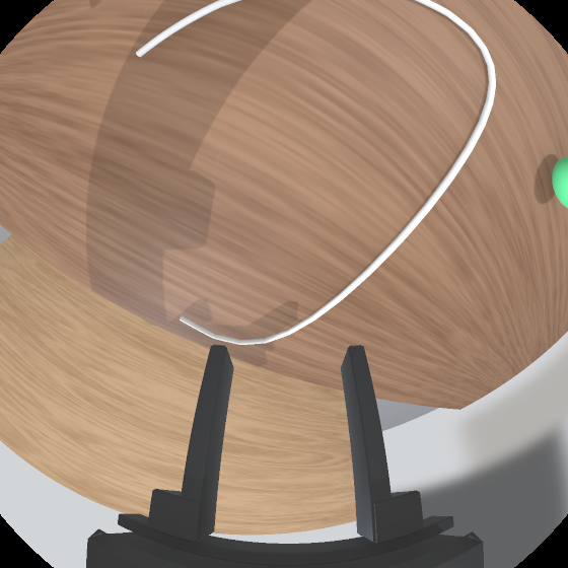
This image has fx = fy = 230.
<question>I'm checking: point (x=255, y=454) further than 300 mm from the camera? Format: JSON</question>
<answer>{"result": true}</answer>
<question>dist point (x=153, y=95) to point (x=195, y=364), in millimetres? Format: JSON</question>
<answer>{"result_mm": 551}</answer>
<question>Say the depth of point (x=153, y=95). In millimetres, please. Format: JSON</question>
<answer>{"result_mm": 77}</answer>
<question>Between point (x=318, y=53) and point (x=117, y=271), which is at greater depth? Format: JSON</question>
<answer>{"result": "point (x=117, y=271)"}</answer>
